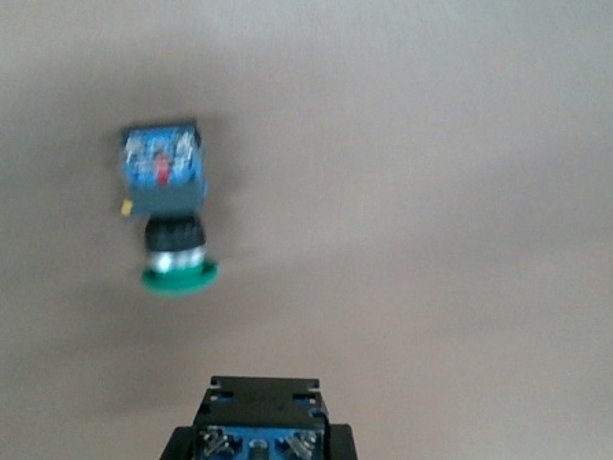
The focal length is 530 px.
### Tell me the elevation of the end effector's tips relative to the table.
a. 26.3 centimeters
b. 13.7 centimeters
b. 13.7 centimeters

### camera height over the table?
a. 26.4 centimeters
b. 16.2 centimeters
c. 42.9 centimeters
a. 26.4 centimeters

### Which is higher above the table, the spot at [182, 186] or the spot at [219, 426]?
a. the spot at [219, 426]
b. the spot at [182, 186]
a. the spot at [219, 426]

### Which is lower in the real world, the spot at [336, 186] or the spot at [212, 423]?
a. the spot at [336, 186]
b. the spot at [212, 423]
a. the spot at [336, 186]

